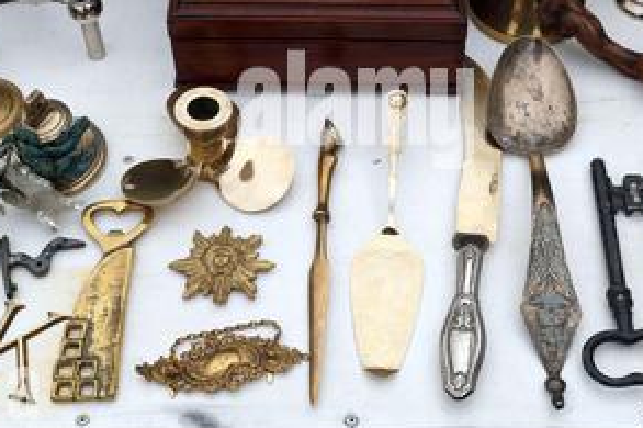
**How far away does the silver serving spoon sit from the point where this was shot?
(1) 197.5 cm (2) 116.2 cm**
2

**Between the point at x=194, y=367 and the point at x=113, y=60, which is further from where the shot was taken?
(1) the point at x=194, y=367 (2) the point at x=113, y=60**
2

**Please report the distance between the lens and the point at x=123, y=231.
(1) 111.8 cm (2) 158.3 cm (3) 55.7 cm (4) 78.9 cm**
1

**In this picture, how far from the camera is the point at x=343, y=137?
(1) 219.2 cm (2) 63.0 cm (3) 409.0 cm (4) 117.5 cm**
4

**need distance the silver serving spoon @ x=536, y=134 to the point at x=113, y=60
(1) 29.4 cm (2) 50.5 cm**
1

